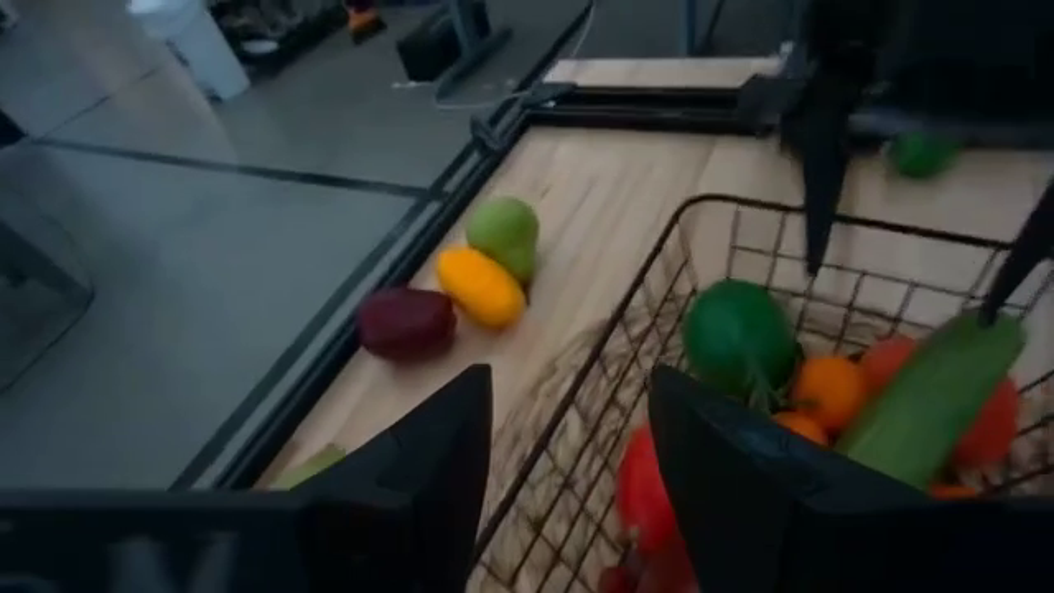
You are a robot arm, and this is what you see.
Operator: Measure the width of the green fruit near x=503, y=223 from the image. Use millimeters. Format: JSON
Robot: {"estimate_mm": 68}
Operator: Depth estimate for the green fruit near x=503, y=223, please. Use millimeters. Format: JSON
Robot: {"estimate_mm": 490}
